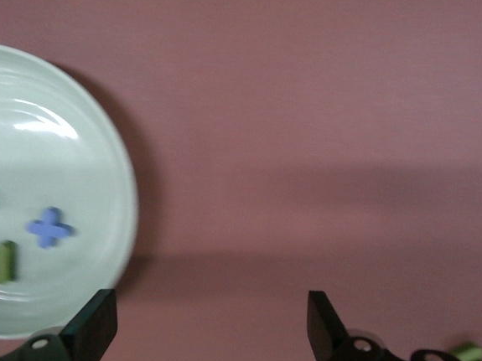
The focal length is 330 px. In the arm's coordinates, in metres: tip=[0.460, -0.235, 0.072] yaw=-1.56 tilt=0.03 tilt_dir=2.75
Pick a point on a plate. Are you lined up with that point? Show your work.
Plate: at (42, 146)
Spot straight below the gripper: (220, 256)
Error right in the image ≈ -0.124 m
Error up in the image ≈ 0.084 m
Image right, in the arm's axes = (cos(yaw), sin(yaw)) = (cos(-1.56), sin(-1.56)) = (0.011, -1.000)
Image up, in the arm's axes = (-sin(yaw), cos(yaw)) = (1.000, 0.011)
Move = error right · image right + error up · image up = -0.124 · (0.011, -1.000) + 0.084 · (1.000, 0.011) = (0.083, 0.125) m
Goal = tip + move = (0.460, -0.235) + (0.083, 0.125) = (0.543, -0.110) m
Distance to move = √(0.083² + 0.125²) = 0.150 m
Lined up (within 0.02 m)? 0.150 ≥ 0.02, so no
